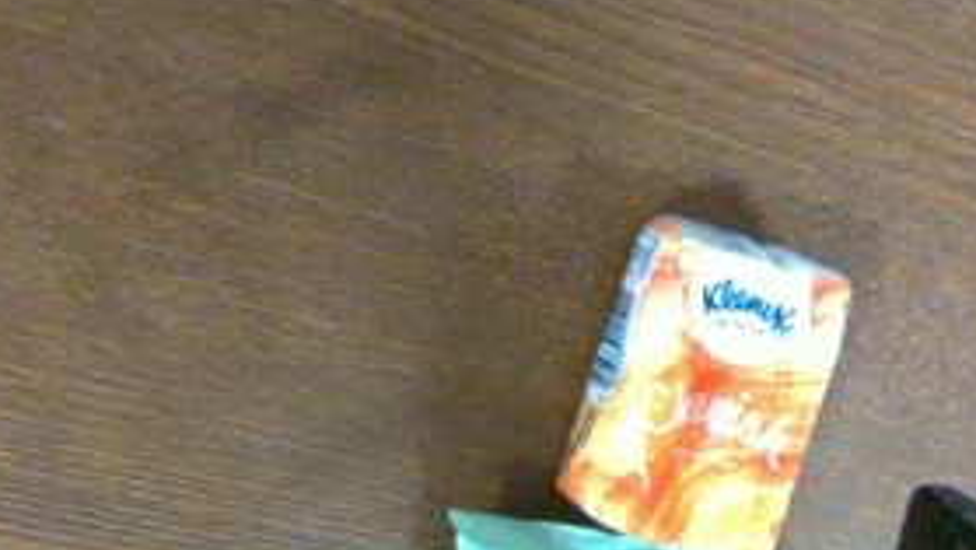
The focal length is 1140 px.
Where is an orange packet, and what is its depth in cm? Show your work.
Pixel: (718, 352)
Opposite edges: (657, 540), (754, 240)
Span in the image = √((754 - 657)² + (540 - 240)²) = 315 px
True span ≈ 7.7 cm
Depth = focal length · true span / span in the image = 1140 · 7.7 / 315 = 27.9 cm
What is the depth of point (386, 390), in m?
0.290
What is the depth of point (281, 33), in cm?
28.2
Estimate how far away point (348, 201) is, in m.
0.286
